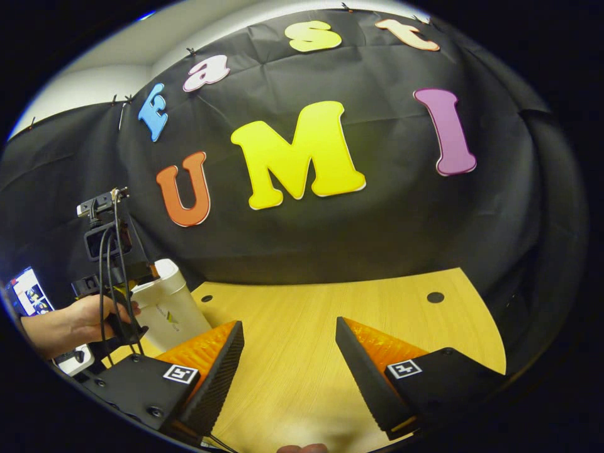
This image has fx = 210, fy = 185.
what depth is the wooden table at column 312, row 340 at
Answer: 17.1 in
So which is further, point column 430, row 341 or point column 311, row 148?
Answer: point column 311, row 148
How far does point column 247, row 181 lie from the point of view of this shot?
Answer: 23.5 in
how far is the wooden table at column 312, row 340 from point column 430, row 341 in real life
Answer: 11.7 in
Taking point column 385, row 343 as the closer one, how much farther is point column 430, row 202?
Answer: 15.1 in
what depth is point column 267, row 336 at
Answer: 18.5 in
